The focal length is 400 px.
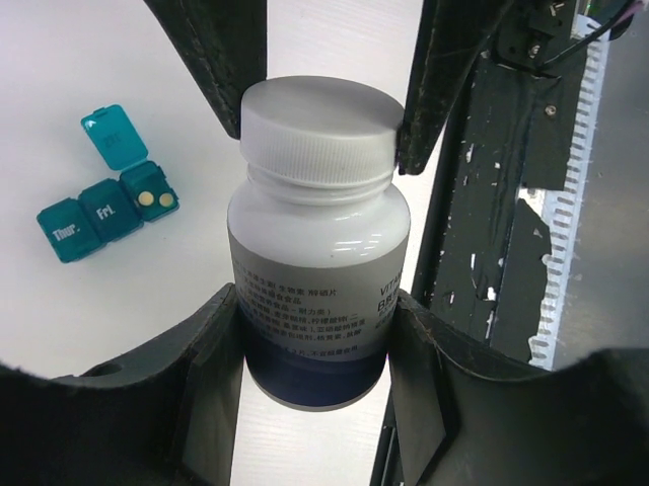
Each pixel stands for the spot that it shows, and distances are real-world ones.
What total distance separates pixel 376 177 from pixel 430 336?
3.9 cm

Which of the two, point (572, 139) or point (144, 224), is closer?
point (144, 224)

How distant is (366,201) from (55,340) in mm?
288

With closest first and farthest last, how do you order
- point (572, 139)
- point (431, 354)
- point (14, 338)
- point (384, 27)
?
point (431, 354) < point (14, 338) < point (384, 27) < point (572, 139)

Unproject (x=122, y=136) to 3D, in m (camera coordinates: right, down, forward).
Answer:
(-0.138, -0.074, 0.268)

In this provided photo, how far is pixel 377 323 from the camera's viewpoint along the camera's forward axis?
0.110 m

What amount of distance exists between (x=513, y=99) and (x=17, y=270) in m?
0.422

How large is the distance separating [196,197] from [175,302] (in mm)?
80

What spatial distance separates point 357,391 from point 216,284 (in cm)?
20.6

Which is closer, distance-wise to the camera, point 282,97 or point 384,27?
point 282,97

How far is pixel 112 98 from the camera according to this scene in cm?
29.5

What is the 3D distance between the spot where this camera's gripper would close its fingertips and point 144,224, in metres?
0.200

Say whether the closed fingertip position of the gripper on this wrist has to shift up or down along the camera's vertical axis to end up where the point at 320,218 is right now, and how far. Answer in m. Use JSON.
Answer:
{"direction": "up", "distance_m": 0.024}

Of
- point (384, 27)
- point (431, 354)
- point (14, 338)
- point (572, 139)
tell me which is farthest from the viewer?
point (572, 139)

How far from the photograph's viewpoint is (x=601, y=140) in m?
0.372

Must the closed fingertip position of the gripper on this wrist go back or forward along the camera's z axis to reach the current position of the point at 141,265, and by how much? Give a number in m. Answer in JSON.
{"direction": "forward", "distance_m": 0.145}

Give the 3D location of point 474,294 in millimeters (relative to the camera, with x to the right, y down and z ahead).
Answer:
(128, 42, 343)

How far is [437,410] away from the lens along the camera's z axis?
0.259 ft

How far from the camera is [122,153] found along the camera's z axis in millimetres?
271

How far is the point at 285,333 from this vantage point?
0.342ft

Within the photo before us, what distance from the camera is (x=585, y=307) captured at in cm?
36.1

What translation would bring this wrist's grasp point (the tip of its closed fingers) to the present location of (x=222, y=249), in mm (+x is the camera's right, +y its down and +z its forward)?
(-76, -15, 157)

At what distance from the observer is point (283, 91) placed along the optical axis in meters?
0.093

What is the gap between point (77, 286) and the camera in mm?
286

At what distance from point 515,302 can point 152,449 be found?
34.4 centimetres

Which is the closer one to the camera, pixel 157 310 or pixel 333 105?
pixel 333 105

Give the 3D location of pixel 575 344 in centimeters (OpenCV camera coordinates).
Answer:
(22.7, 9.1, 35.8)
